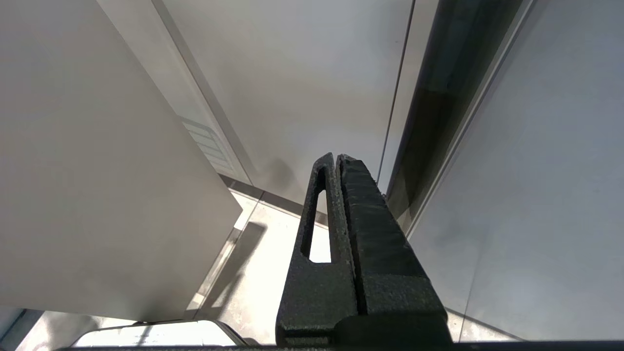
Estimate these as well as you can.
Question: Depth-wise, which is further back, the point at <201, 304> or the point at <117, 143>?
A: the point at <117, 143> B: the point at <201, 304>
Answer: B

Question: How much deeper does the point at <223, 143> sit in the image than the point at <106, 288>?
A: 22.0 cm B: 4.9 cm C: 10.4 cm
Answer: A

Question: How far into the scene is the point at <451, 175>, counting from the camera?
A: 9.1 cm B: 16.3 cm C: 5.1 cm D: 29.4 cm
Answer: D

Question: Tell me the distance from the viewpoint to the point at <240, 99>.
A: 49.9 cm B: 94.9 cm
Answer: A

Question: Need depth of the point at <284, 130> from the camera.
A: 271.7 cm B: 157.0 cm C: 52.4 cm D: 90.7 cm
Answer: C

